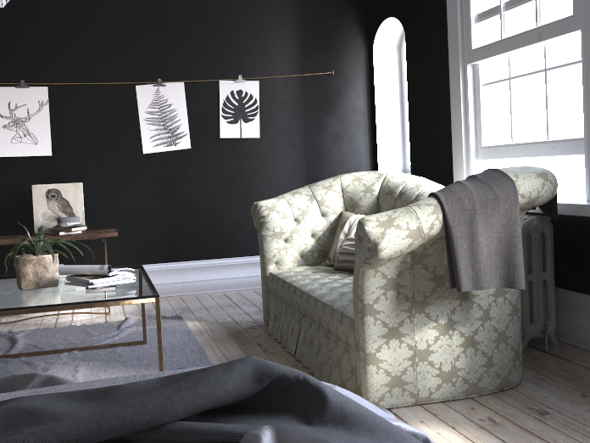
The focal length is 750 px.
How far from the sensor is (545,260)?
464cm

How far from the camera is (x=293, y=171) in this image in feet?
25.2

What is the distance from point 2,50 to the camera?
22.6ft

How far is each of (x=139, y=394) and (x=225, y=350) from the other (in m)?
3.65

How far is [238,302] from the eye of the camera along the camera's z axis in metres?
6.85

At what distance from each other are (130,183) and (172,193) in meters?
0.41

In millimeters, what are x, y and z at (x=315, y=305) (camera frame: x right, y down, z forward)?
(121, 490, 4385)

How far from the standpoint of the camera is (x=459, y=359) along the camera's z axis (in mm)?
3707

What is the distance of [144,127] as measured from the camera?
727cm

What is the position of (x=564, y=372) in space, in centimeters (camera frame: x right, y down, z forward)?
(148, 82, 412)

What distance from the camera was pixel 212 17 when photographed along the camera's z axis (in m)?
7.38

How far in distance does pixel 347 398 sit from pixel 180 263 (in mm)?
6081

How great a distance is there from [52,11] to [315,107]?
8.85 ft

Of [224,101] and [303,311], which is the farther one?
[224,101]

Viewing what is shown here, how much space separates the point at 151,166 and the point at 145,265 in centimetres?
96

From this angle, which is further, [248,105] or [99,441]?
[248,105]

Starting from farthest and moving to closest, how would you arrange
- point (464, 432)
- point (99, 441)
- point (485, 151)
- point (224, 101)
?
point (224, 101)
point (485, 151)
point (464, 432)
point (99, 441)

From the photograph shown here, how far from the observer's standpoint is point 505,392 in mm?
3812

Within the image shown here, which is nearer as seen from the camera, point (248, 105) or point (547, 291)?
point (547, 291)

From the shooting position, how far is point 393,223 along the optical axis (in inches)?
133

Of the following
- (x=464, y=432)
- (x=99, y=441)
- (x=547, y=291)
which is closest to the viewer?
(x=99, y=441)

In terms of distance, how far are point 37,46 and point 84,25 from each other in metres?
0.47

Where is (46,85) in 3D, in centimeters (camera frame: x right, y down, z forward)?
(-233, -127, 702)
